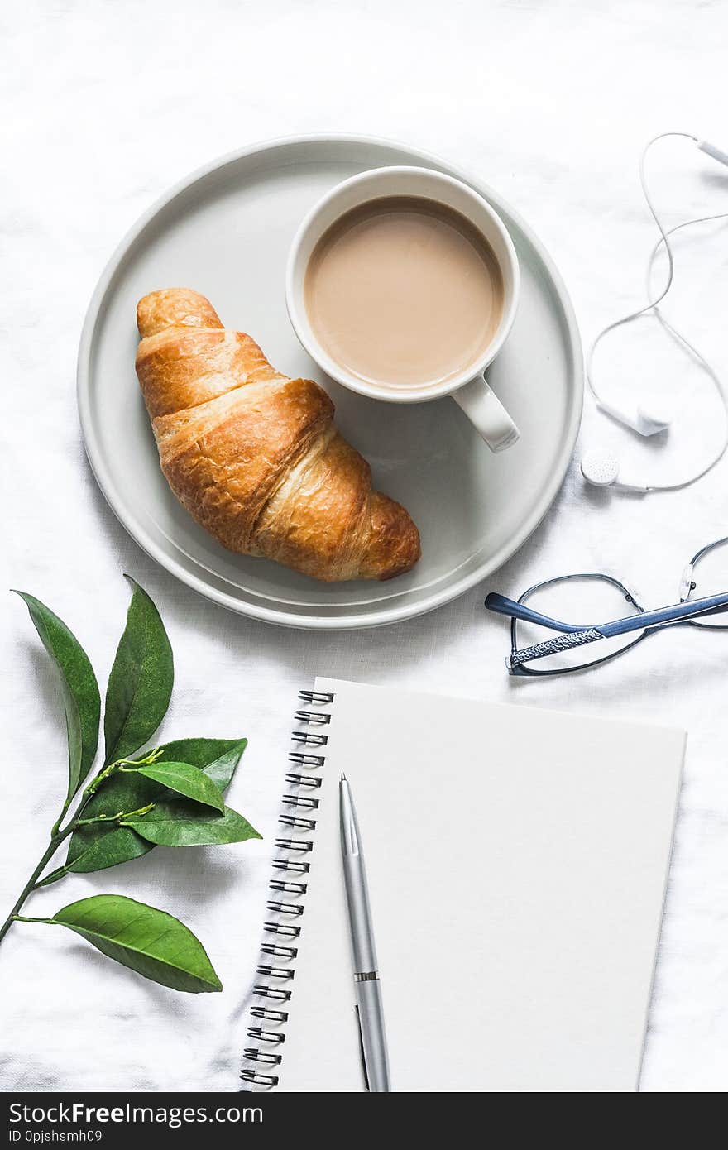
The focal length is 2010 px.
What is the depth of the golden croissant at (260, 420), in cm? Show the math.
Edge pixels: (149, 293), (346, 581)
Physical size across the line of sight ≈ 13.6 cm
Size in pixels = sqrt((346 - 149)^2 + (581 - 293)^2) = 349 px
Depth = focal length * physical size / size in pixels = 2010 * 13.6 / 349 = 78.3 cm
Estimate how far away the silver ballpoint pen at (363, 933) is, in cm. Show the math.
Edge pixels: (345, 776), (377, 1093)
Physical size across the line of sight ≈ 12.5 cm
Size in pixels = sqrt((377 - 345)^2 + (1093 - 776)^2) = 319 px
Depth = focal length * physical size / size in pixels = 2010 * 12.5 / 319 = 78.8 cm
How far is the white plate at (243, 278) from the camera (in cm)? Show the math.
Edge pixels: (77, 382), (582, 382)
Physical size across the line of sight ≈ 20.3 cm
Size in pixels = 582 - 77 = 505 px
Depth = focal length * physical size / size in pixels = 2010 * 20.3 / 505 = 80.8 cm
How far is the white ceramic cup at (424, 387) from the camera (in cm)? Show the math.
Edge pixels: (348, 180), (505, 447)
Physical size across the line of sight ≈ 11.9 cm
Size in pixels = sqrt((505 - 348)^2 + (447 - 180)^2) = 310 px
Depth = focal length * physical size / size in pixels = 2010 * 11.9 / 310 = 77.2 cm
